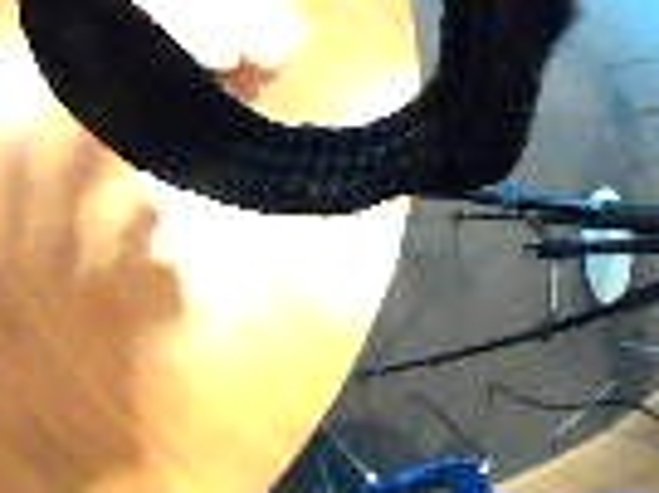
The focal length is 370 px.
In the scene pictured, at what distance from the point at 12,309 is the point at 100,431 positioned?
0.275 feet

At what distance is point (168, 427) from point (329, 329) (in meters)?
0.12

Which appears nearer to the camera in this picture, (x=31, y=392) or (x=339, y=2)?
(x=31, y=392)

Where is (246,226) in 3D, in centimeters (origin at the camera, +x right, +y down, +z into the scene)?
(-4.8, -1.2, 21.2)

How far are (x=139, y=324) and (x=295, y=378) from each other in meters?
0.10

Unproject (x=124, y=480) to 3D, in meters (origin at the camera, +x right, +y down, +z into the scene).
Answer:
(-0.117, 0.137, 0.168)

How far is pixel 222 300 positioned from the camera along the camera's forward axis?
0.20 m

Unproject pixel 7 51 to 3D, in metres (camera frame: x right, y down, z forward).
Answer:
(-0.177, -0.118, 0.146)

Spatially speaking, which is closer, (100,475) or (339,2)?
(100,475)

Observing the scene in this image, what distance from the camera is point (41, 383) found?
152 millimetres

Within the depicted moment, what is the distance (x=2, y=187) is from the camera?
14.7cm

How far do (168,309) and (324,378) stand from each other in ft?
0.36

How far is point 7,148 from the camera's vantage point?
0.15 meters

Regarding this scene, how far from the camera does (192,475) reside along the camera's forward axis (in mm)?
189

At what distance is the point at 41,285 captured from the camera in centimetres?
15.5

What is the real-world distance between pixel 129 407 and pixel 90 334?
0.153 feet

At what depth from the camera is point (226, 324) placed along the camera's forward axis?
0.20 m

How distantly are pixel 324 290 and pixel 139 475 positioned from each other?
0.16 metres

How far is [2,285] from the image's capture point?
14.6cm

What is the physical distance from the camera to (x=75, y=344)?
0.16 meters
